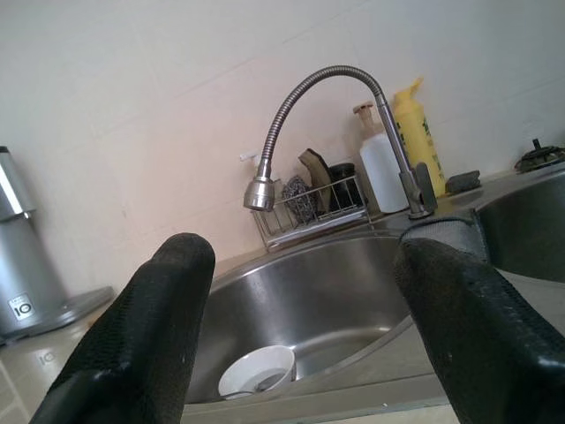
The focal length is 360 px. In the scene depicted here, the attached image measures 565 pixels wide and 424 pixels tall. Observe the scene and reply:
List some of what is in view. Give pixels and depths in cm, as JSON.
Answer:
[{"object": "white bowl", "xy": [257, 372], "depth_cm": 54.2}]

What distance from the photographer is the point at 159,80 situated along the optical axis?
713 mm

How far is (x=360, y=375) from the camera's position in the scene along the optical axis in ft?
0.787

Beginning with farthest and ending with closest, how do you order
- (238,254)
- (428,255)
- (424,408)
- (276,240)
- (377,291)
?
(238,254), (276,240), (377,291), (424,408), (428,255)

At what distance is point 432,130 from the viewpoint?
59.8cm

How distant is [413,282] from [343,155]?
1.860ft

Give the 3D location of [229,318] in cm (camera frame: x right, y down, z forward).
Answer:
(-8.7, 17.1, 57.9)

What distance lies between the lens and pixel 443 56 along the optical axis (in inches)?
22.61

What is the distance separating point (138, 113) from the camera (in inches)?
29.13

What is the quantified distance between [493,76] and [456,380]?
62.5 cm

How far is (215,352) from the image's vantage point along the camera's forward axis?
0.548m

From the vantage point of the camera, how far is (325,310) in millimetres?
587

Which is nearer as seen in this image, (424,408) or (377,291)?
(424,408)

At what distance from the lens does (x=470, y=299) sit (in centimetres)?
7.0

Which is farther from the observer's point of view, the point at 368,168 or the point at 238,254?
the point at 238,254

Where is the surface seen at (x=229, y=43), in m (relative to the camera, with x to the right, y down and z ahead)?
(-0.098, -0.310, 0.661)

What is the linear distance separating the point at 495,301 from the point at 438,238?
392mm

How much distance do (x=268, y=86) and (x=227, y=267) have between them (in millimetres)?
344
